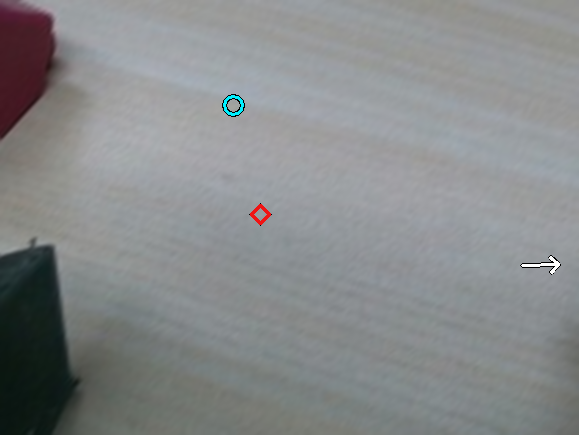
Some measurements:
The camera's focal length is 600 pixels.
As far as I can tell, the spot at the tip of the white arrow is 10.5 centimetres from the camera.
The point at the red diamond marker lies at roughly 11.1 centimetres from the camera.
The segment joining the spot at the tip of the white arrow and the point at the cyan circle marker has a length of 7.0 centimetres.
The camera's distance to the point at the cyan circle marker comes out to 12.3 centimetres.
